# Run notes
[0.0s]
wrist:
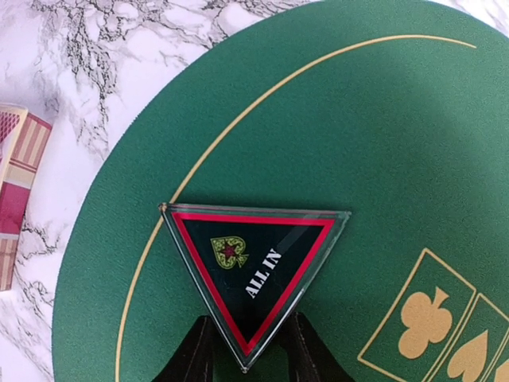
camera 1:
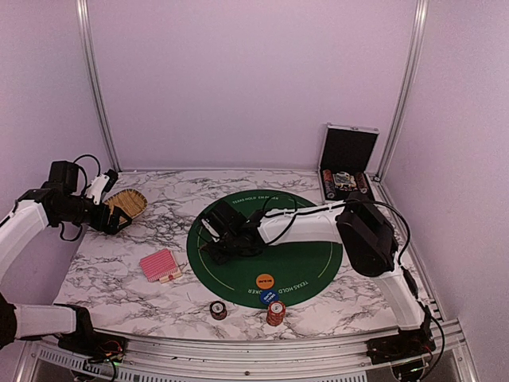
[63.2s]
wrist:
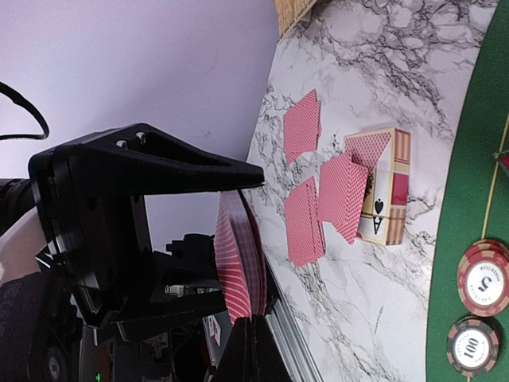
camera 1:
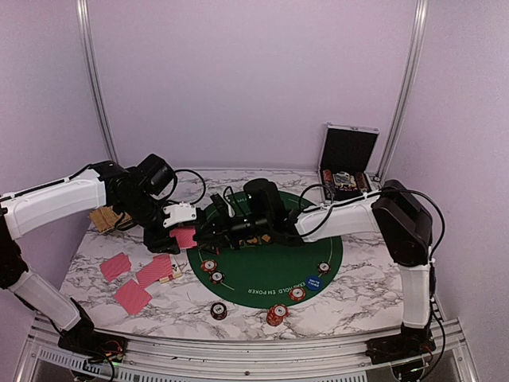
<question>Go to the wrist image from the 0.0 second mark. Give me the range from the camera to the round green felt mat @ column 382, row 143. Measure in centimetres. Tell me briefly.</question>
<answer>The depth is 10.8 cm.</answer>
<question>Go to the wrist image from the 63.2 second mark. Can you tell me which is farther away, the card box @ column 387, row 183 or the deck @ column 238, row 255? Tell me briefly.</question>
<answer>I'd go with the card box.</answer>
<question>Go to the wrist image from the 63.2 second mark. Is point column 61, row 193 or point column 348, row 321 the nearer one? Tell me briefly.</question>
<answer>point column 61, row 193</answer>
